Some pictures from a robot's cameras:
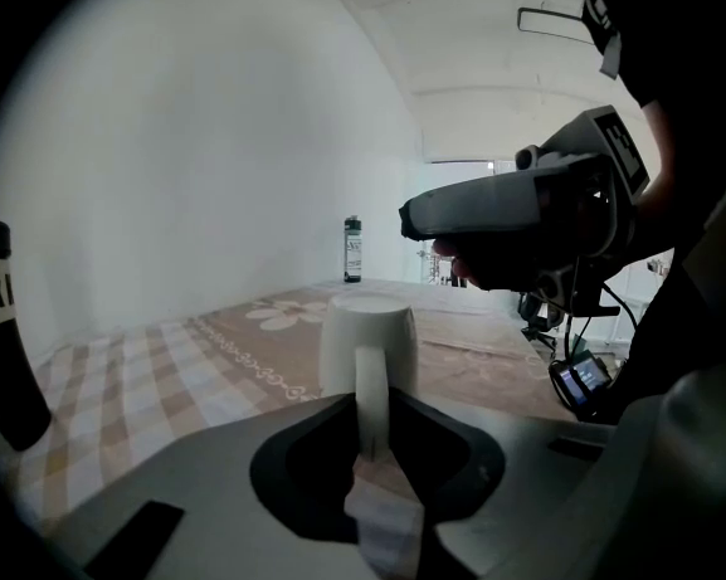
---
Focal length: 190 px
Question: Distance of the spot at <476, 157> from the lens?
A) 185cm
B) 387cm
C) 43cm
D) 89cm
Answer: A

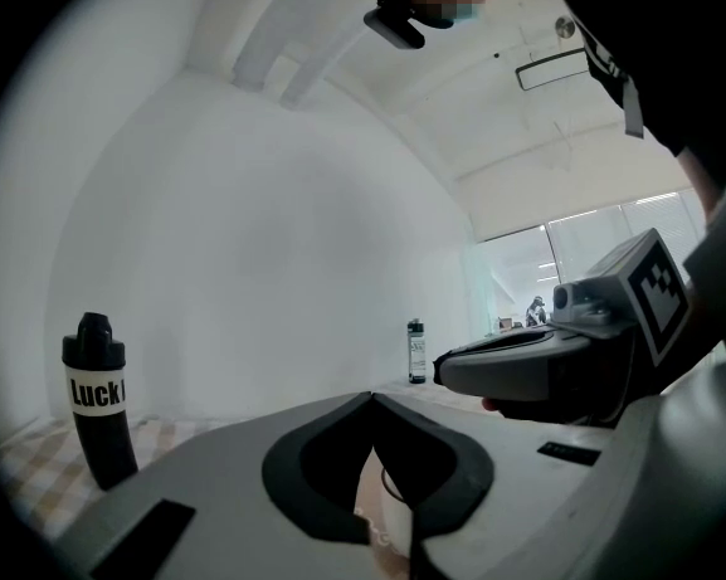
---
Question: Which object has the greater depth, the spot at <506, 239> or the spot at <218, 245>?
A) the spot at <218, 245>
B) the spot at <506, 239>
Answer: B

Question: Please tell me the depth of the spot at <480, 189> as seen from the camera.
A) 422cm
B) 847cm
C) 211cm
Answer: C

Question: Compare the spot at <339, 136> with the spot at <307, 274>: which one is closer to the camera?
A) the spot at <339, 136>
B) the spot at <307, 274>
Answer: B

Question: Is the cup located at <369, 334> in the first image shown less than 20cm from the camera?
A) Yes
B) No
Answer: A

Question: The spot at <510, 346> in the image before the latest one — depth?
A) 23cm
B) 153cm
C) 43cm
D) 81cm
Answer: A

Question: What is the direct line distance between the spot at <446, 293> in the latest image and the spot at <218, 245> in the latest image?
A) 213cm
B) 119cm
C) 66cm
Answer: B

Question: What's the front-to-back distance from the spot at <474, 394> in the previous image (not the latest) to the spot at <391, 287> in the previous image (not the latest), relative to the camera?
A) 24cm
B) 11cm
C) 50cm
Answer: C

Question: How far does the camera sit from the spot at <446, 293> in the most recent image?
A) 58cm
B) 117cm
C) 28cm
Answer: B

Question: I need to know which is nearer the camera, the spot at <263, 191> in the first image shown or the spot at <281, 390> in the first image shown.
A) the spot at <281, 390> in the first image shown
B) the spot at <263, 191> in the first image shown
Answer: A

